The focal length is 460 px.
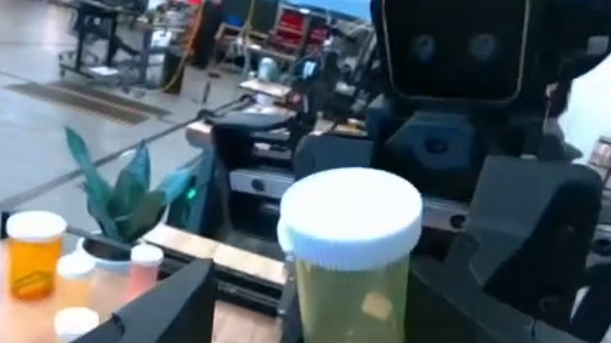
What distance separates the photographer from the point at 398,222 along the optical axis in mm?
91

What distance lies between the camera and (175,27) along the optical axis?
5.223m

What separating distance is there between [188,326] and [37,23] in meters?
6.448

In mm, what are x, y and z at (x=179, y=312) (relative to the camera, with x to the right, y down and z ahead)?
(-21, 23, 73)

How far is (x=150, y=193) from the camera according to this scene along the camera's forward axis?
0.569 meters

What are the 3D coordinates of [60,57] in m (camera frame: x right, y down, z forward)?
(-2.946, -1.369, 5.460)

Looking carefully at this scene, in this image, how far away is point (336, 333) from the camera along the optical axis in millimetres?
98

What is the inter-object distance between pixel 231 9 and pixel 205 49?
533 millimetres

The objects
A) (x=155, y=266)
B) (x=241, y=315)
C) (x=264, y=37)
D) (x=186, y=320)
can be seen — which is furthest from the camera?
(x=264, y=37)

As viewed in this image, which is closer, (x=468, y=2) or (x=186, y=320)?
(x=186, y=320)

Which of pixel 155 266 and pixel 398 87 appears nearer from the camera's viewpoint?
pixel 398 87

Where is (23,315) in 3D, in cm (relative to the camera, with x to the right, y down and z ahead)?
(-23.3, 11.9, 35.9)

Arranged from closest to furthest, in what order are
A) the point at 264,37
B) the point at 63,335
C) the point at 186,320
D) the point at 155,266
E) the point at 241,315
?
the point at 186,320 → the point at 63,335 → the point at 155,266 → the point at 241,315 → the point at 264,37

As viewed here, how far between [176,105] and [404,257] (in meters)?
5.506

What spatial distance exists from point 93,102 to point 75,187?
2321mm

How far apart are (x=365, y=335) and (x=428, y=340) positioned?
0.045ft

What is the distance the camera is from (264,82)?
7.846 feet

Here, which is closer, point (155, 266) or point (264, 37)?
point (155, 266)

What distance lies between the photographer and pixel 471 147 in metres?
0.174

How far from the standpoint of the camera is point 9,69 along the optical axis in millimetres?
4931

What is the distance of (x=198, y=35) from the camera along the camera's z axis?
5.177 meters

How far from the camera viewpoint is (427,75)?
0.577 ft

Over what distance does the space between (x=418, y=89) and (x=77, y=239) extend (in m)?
0.557
